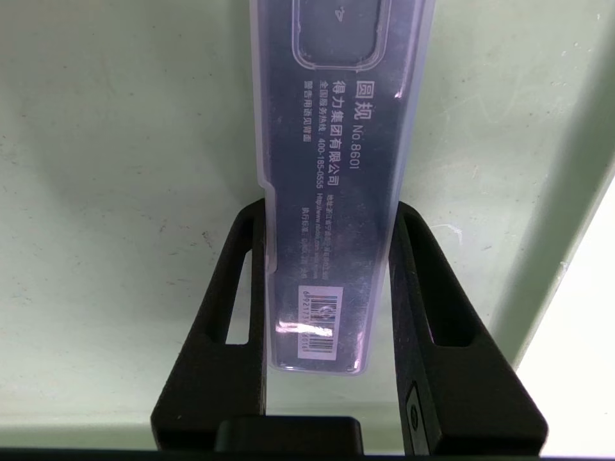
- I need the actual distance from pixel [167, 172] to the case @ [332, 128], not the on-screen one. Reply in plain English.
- Best guess: 5.0 cm.
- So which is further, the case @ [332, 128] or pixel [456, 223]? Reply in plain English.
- I think pixel [456, 223].
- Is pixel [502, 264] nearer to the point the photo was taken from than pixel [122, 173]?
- no
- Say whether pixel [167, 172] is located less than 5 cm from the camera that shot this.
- no
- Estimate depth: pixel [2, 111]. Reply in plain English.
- 10.2 cm.
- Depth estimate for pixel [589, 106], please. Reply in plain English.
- 11.0 cm.
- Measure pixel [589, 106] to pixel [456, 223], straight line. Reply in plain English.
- Roughly 4.5 cm.
